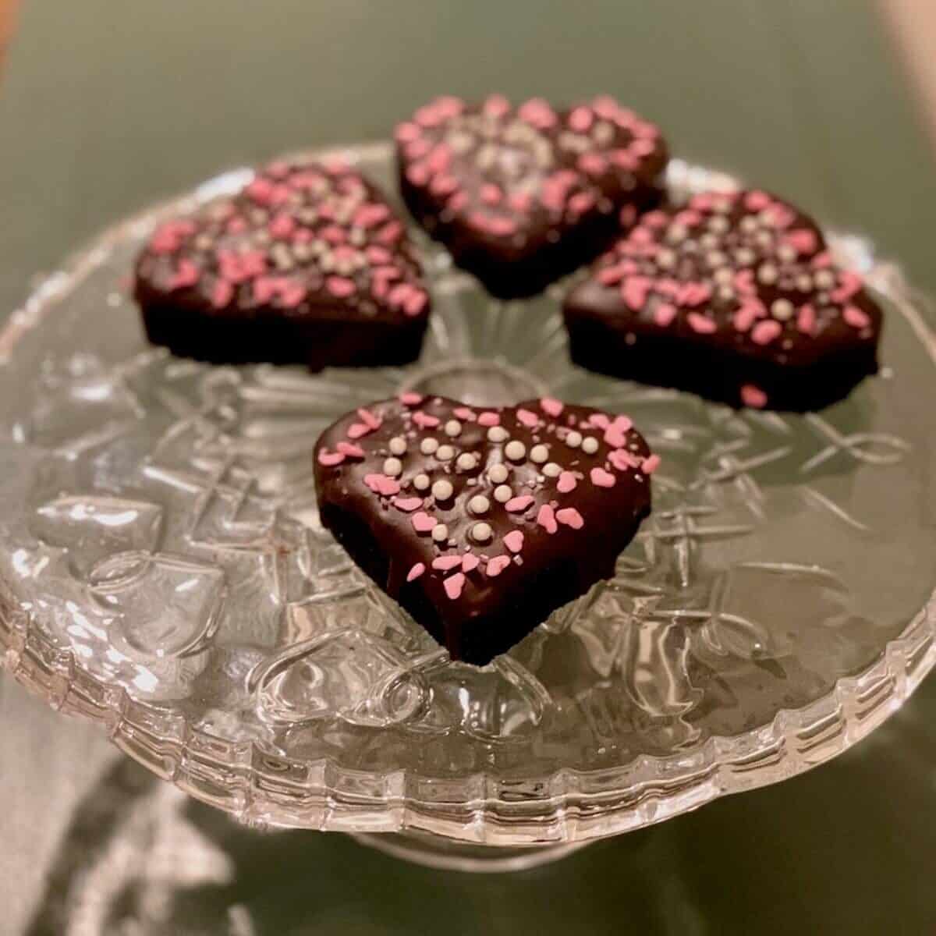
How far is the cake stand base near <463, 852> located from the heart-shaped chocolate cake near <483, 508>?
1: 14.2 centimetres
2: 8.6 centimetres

2: 8.6 centimetres

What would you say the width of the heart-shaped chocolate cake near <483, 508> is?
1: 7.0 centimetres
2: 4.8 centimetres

1: 7.0 centimetres

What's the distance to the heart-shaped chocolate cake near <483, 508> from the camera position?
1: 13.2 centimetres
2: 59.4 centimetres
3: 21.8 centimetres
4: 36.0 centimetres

4: 36.0 centimetres

